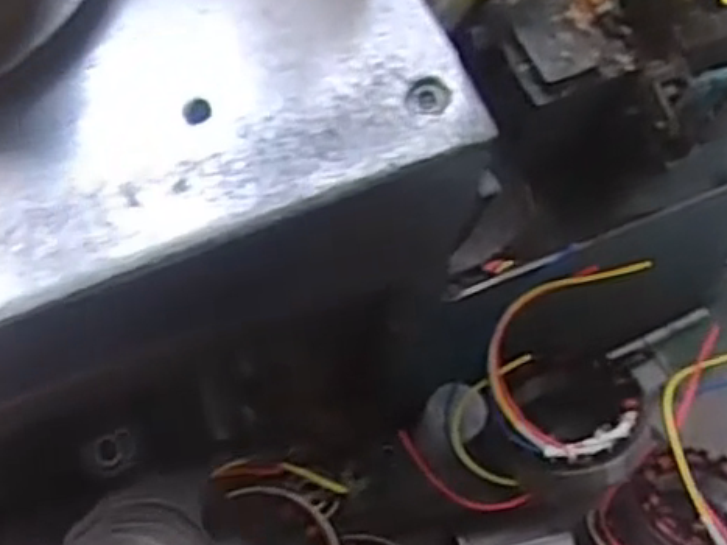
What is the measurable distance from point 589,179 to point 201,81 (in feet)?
0.935

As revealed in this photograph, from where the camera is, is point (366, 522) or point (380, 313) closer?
point (380, 313)

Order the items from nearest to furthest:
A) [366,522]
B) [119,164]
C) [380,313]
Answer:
[119,164] → [380,313] → [366,522]

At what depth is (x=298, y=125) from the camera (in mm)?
443

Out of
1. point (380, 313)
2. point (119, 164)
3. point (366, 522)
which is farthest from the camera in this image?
point (366, 522)

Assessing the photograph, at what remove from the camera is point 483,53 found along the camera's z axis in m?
0.586

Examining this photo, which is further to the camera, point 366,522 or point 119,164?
point 366,522

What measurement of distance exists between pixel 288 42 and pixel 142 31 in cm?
7.0

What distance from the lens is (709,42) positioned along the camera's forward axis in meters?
0.592

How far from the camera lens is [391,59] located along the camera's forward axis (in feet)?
1.515

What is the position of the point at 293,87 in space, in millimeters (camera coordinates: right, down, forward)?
(-34, -84, 454)

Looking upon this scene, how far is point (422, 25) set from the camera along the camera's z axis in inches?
18.58

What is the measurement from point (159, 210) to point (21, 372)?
0.171 metres

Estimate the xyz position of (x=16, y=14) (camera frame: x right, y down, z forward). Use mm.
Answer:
(-154, -114, 426)

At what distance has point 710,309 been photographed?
911 millimetres

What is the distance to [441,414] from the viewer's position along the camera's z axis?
0.702m

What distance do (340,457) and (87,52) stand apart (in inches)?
17.46

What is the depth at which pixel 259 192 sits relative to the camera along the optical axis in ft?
1.391

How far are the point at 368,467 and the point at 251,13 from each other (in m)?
0.451

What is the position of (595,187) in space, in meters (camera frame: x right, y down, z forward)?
(0.144, -0.052, 0.644)

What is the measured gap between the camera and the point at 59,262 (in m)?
0.411

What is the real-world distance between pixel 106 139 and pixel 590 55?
0.285m
